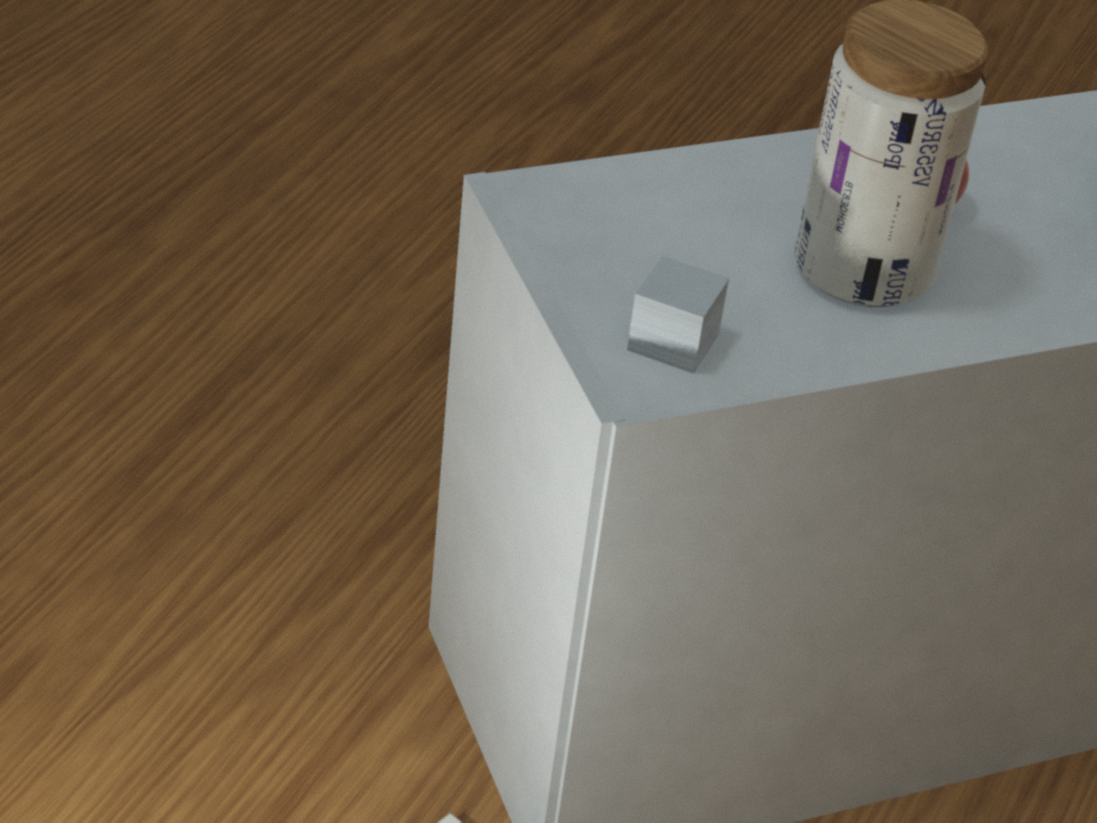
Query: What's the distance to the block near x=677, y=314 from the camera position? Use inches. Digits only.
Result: 39.8
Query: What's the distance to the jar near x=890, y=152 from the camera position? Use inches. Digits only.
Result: 39.9
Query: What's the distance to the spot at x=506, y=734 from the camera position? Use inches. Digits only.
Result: 48.4
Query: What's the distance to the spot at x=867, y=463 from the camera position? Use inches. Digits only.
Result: 42.4
